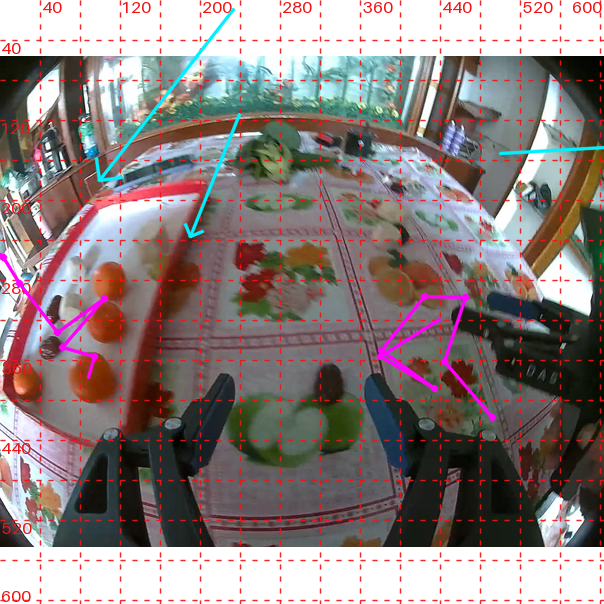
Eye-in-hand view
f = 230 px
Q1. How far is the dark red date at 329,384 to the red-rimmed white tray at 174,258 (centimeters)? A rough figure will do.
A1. about 15 centimeters

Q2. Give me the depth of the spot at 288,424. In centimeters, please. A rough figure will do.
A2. about 13 centimeters

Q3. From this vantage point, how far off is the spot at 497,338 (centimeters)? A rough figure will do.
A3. about 10 centimeters

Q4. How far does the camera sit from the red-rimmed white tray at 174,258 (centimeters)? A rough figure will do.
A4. about 17 centimeters

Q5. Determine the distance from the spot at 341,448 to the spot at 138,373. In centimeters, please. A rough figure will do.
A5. about 13 centimeters

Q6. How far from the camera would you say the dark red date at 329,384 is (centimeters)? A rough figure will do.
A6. about 14 centimeters

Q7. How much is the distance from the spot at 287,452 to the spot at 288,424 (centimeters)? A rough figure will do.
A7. about 2 centimeters

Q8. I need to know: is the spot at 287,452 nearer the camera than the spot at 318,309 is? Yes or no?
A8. yes

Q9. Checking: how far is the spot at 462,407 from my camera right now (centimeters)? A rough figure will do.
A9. about 14 centimeters

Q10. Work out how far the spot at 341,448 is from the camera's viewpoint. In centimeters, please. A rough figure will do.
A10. about 12 centimeters

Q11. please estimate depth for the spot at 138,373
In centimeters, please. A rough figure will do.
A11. about 11 centimeters

